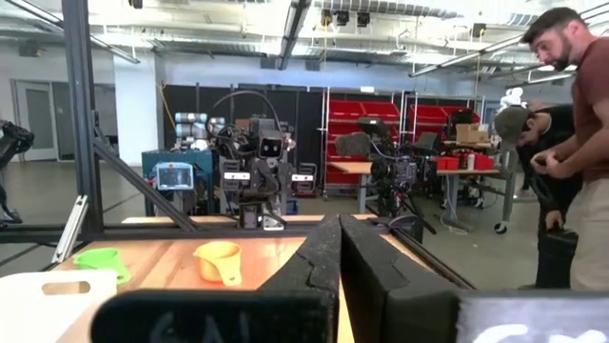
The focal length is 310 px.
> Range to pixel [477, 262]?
233.1 cm
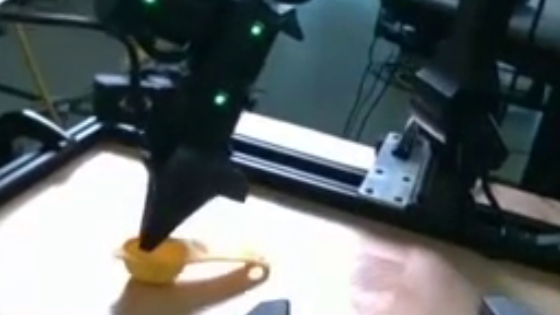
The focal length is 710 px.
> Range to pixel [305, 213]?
71.1 cm
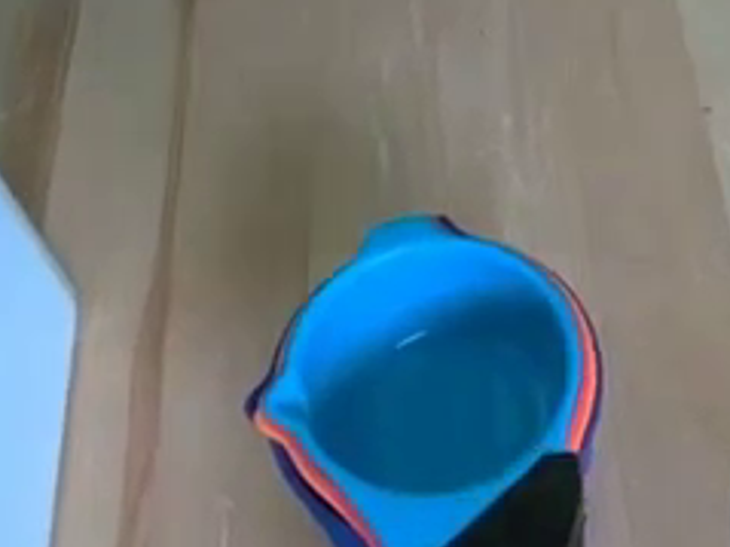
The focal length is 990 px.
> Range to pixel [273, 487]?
30.4 cm
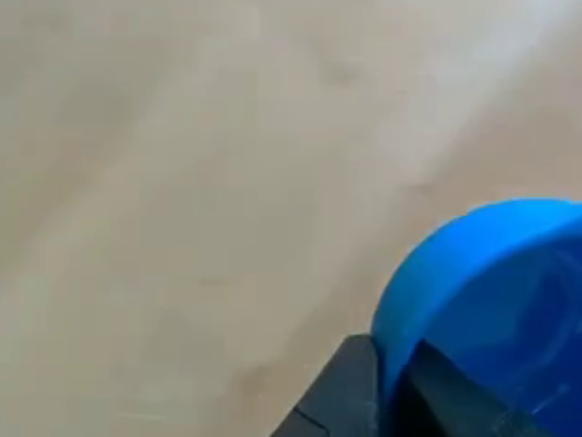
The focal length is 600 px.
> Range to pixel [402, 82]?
22.3 cm
